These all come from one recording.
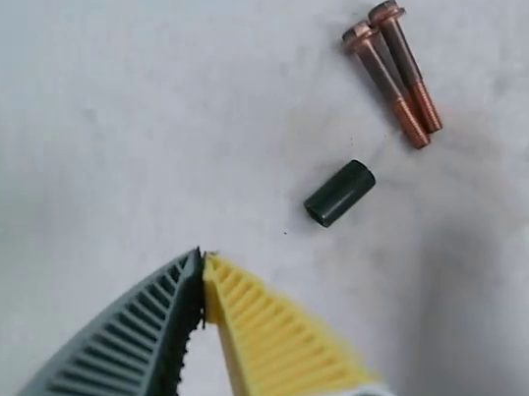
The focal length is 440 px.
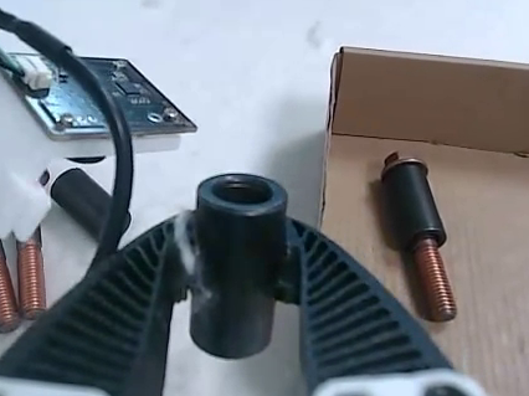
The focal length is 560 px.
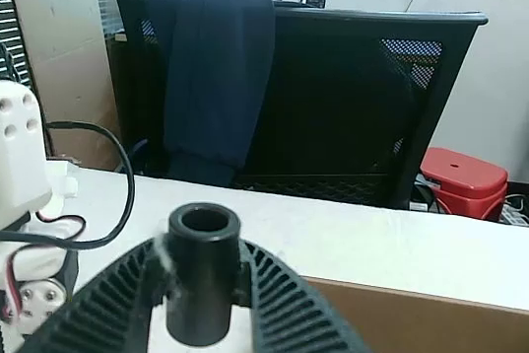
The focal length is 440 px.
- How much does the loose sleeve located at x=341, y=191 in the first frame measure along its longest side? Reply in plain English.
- I'd guess 3.7 cm.
